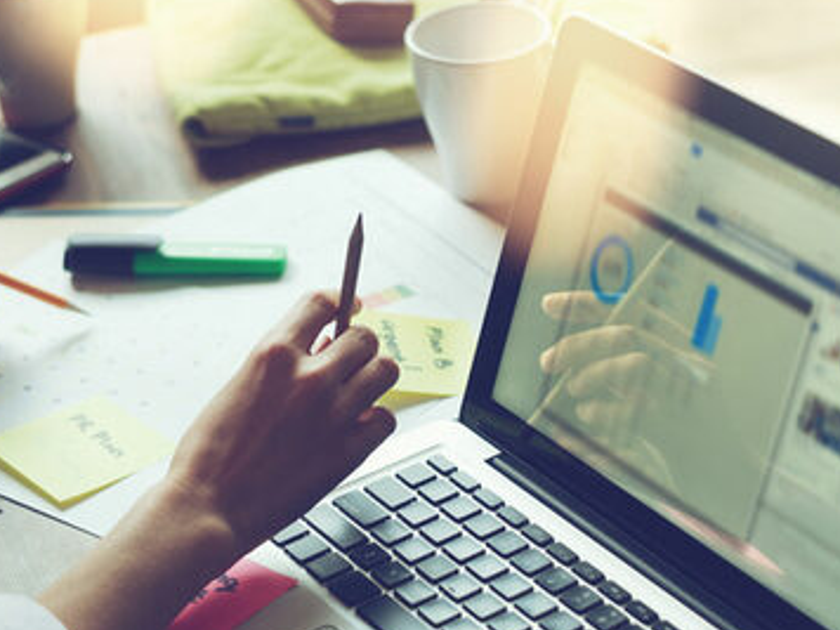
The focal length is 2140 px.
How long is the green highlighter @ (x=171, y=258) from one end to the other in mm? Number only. 118
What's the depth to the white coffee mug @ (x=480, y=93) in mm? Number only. 1119
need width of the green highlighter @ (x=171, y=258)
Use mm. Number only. 19
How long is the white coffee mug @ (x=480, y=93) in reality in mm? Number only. 108
